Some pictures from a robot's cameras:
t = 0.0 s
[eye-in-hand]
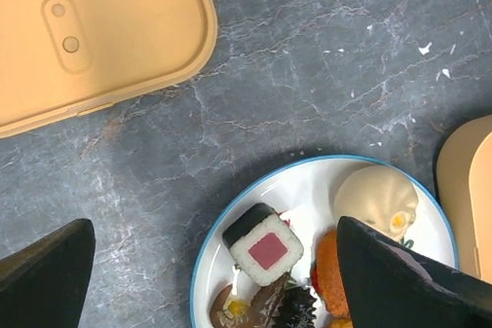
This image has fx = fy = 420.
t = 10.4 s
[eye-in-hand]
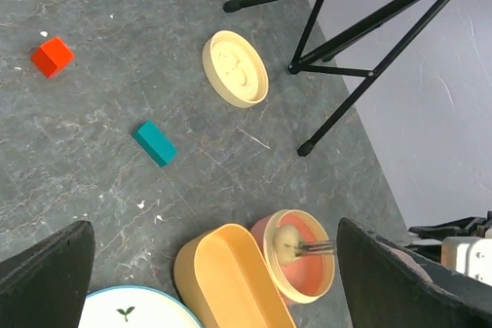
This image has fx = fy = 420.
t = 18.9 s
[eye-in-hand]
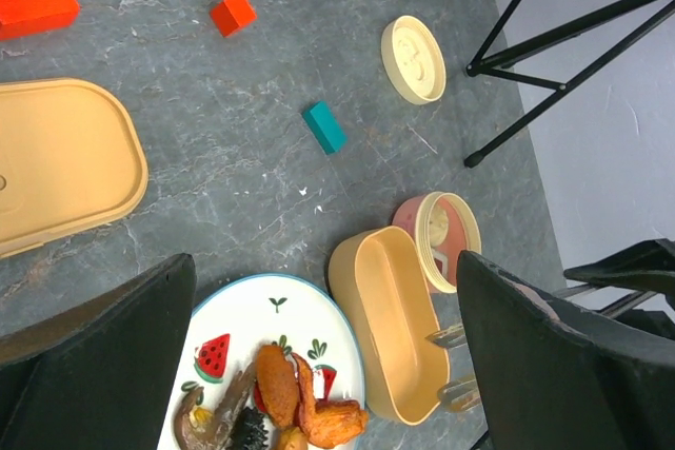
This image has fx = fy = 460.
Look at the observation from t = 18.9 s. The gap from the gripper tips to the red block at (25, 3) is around 26.8 cm.
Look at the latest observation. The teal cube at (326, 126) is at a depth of 46.3 cm.
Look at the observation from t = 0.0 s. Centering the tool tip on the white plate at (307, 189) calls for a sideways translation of 6.6 cm right.
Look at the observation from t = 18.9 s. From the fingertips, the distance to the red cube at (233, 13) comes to 31.3 cm.
